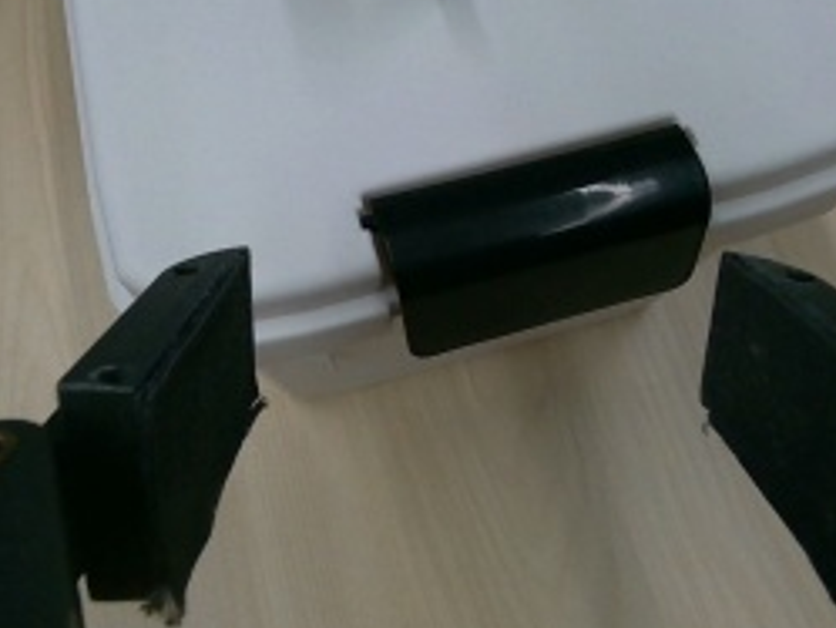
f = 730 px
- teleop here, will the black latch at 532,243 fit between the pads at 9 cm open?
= Yes
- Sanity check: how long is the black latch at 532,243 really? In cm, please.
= 6.7
